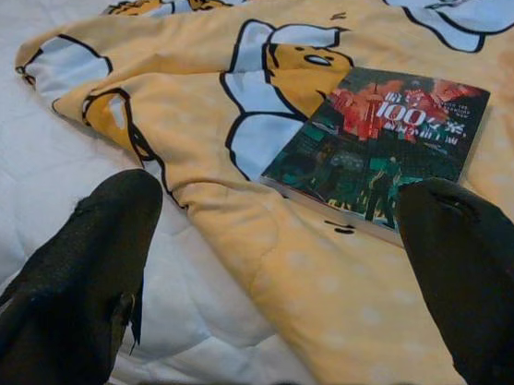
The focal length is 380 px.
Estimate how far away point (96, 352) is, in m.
0.068
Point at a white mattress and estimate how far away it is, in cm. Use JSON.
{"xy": [22, 165], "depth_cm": 38.9}
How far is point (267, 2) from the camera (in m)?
0.543
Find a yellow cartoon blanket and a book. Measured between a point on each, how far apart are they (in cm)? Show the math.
Yellow cartoon blanket: at (201, 91), depth ≈ 36.0 cm
Book: at (388, 130), depth ≈ 33.5 cm
Difference across the image ≈ 17.4 cm
Depth difference = 36.0 - 33.5 = 2.5 cm
Distance = √(difference across the image² + depth difference²) = √(17.4² + 2.5²) = 17.6 cm
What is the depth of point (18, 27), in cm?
69.6
